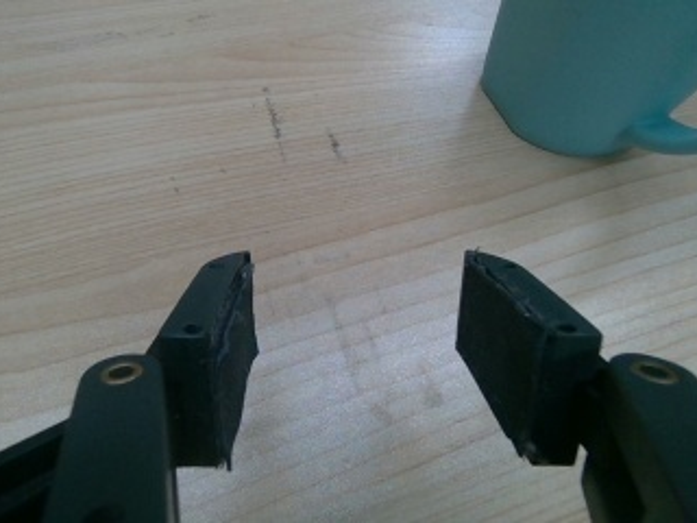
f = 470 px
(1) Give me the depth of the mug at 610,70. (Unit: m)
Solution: 0.159
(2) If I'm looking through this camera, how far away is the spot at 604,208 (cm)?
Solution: 18.5
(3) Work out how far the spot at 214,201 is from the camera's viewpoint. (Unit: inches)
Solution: 6.7
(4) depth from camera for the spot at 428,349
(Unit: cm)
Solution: 15.1
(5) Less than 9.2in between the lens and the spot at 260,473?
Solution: yes
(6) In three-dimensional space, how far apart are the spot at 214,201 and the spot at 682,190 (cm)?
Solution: 17.9
